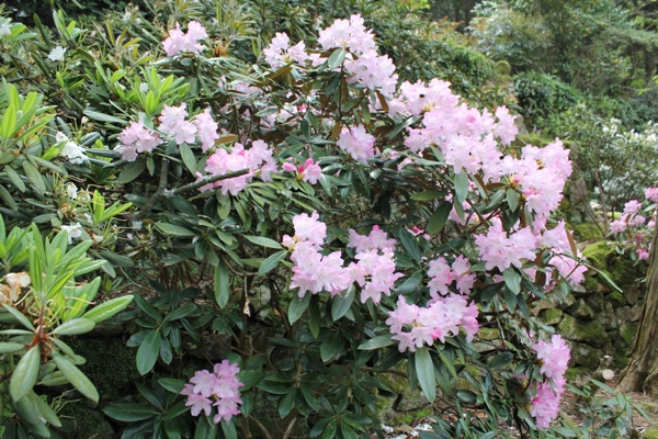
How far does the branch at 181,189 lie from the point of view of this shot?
166.9 cm.
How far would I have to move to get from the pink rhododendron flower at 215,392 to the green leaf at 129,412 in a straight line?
23.0 cm.
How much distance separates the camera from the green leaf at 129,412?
180.8 cm.
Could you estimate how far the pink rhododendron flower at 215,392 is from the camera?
177.4 cm.
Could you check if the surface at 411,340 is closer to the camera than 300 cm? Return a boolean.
True
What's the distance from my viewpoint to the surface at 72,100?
191.4 cm.
